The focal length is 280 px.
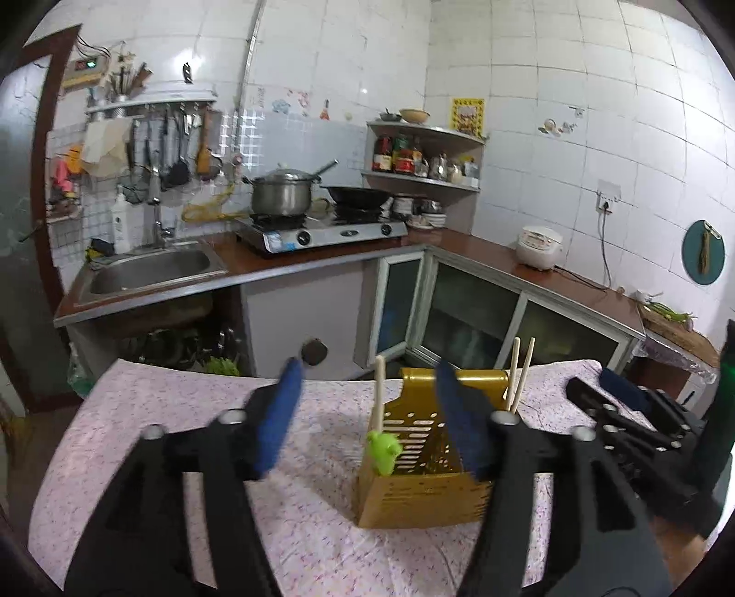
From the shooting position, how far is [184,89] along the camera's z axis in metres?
0.774

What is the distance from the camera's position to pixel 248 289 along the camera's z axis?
2.831 ft

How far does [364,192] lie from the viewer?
1.229 meters

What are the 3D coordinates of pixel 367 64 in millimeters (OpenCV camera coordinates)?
(6, -1416, 1346)

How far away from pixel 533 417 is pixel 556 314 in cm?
78.5

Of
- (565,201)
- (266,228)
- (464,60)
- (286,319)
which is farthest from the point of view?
(464,60)

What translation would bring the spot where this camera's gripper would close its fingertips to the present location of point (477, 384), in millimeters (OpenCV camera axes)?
(102, 50, 109)

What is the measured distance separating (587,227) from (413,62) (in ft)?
5.347

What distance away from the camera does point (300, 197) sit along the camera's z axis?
1018 millimetres

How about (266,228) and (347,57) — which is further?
(347,57)

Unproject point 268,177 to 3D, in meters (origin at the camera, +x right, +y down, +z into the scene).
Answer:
(-0.357, -0.424, 0.935)

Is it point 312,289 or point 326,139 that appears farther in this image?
point 326,139

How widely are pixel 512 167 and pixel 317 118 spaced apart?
3.886ft

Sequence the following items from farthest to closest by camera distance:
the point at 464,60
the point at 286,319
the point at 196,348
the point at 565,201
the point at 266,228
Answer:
the point at 464,60
the point at 565,201
the point at 196,348
the point at 286,319
the point at 266,228

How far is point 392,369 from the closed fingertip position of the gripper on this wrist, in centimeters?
152.8

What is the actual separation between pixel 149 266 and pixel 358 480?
3.092ft

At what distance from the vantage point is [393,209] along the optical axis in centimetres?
181.1

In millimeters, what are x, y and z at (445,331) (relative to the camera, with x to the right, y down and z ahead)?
(421, 207, 1468)

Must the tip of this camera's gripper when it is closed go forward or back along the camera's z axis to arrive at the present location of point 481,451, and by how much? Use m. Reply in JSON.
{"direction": "back", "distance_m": 0.060}

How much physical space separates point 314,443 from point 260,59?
5.006 feet

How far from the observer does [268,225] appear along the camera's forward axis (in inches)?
38.59

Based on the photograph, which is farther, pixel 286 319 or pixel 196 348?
pixel 196 348

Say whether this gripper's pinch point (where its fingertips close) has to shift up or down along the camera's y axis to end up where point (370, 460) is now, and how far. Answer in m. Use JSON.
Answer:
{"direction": "down", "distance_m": 0.101}

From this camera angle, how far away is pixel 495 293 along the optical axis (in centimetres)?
118.9

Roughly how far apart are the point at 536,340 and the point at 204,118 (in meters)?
1.730

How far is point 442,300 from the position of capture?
56.66 inches

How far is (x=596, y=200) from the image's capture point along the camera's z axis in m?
1.118
